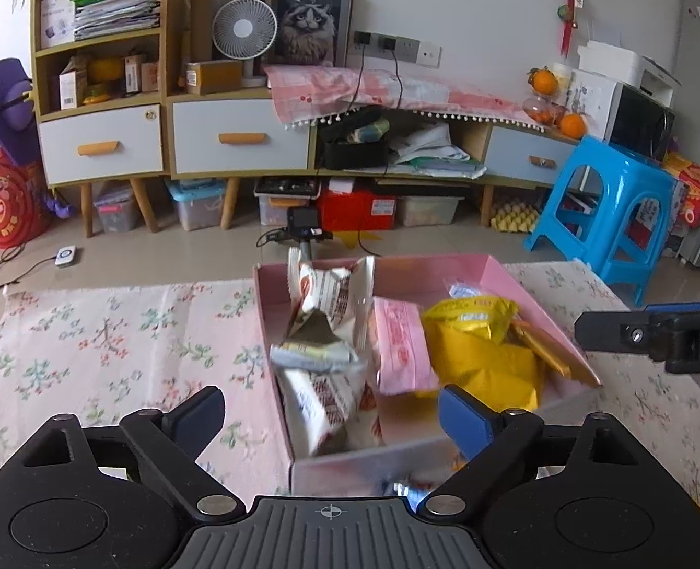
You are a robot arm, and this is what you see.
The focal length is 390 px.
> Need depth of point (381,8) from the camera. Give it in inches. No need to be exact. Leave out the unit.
41
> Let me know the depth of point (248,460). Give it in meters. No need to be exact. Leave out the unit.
0.24
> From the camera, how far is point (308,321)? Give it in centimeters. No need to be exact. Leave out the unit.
32
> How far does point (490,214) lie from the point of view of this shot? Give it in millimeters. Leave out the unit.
1343
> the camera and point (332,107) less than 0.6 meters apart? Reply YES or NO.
NO
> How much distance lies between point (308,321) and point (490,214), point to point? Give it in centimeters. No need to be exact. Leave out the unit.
120
